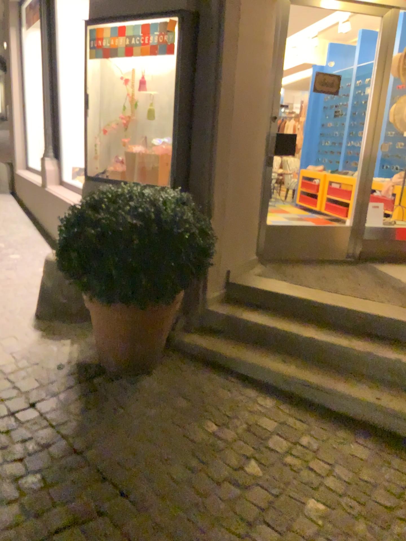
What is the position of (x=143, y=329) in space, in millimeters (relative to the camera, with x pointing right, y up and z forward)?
(-307, -342, 2379)

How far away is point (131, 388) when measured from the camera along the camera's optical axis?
7.85ft

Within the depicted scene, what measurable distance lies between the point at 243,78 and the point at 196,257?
1.29 metres

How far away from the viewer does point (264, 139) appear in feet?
10.3

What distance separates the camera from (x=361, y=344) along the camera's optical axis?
263 cm

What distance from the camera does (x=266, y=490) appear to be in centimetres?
179

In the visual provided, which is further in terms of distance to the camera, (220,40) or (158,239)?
(220,40)

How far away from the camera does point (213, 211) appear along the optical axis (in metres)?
2.83

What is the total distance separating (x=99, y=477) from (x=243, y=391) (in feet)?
3.09

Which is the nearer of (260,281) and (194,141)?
(194,141)

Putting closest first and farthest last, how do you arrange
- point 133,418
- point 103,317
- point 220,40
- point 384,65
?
1. point 133,418
2. point 103,317
3. point 220,40
4. point 384,65

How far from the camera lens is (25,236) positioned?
4.69m

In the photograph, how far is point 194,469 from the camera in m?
1.85

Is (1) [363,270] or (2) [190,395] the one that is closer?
(2) [190,395]

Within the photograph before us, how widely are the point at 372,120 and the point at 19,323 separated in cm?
320

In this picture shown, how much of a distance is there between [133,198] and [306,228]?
7.01 feet

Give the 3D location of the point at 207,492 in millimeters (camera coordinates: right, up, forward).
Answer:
(19, -877, 1744)

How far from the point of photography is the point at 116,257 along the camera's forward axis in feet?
6.78

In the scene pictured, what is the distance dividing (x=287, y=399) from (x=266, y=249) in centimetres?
166

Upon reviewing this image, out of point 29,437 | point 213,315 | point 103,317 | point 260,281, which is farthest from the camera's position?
point 260,281

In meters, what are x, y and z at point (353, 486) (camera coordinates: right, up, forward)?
(0.62, -0.91, 1.86)

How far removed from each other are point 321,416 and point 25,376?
5.14 ft

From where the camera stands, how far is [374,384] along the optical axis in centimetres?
240
